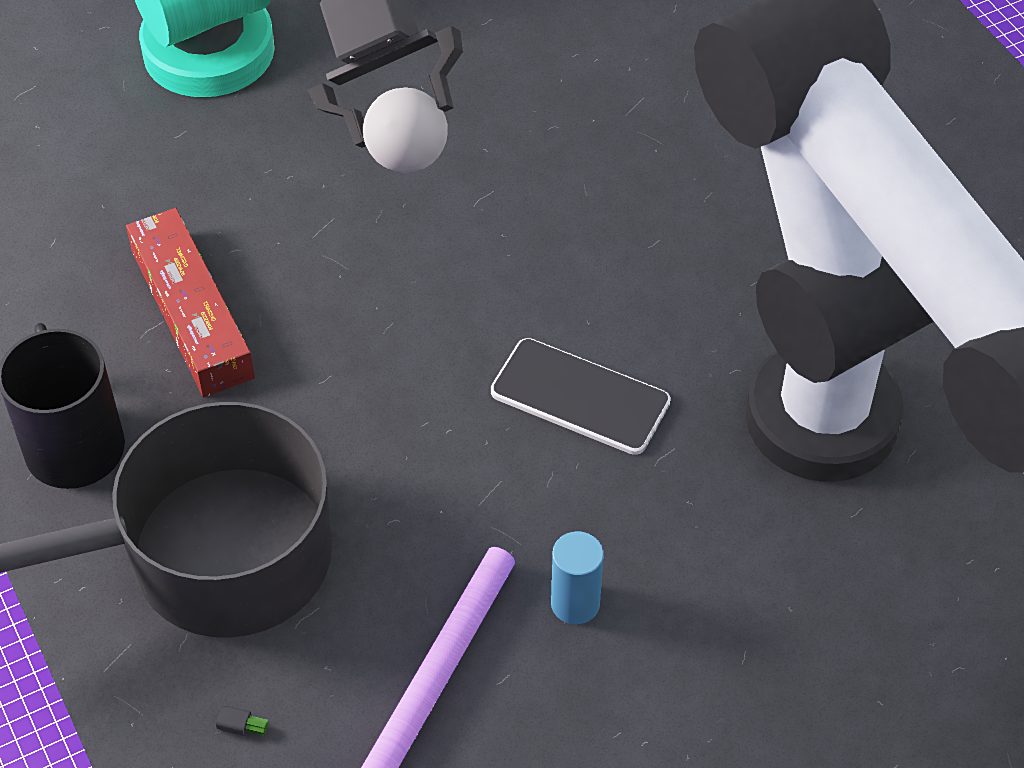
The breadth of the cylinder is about 0.04 m.
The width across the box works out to 0.05 m.
